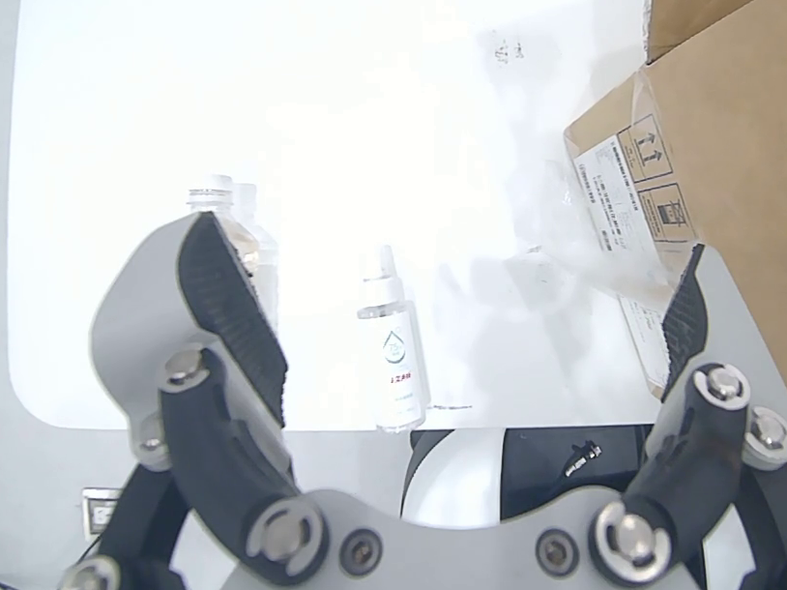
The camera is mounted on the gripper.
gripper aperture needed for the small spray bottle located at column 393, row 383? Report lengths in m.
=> around 0.042 m
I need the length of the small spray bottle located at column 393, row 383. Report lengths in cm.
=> around 13.3 cm
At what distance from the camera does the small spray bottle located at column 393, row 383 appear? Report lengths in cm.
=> around 33.6 cm
